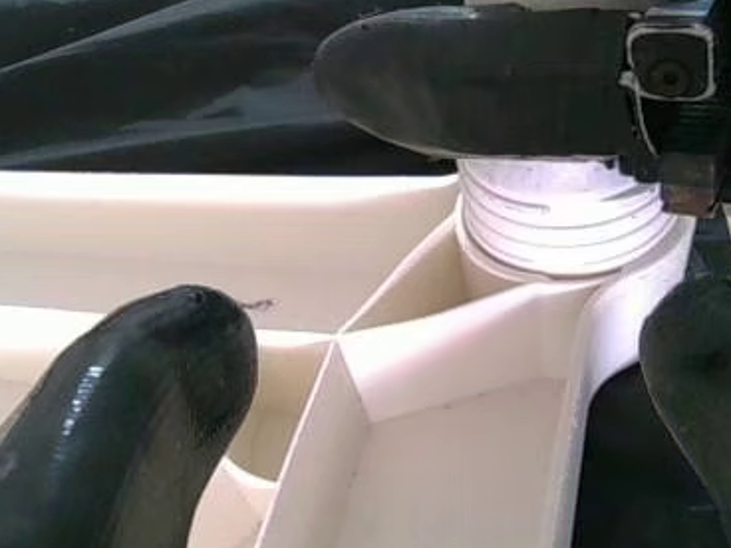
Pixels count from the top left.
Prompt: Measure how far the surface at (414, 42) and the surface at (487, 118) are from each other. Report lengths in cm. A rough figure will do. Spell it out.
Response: Two centimetres

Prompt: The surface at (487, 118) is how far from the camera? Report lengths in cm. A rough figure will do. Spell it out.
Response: Fourteen centimetres

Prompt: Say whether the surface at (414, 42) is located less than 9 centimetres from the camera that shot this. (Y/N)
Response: N

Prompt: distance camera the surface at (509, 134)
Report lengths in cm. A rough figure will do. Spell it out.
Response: Fourteen centimetres

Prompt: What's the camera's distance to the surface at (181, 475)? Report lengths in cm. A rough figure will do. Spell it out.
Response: Eight centimetres

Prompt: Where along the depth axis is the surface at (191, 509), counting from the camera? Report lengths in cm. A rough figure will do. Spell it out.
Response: Eight centimetres

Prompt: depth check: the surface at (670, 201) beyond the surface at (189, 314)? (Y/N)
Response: Y

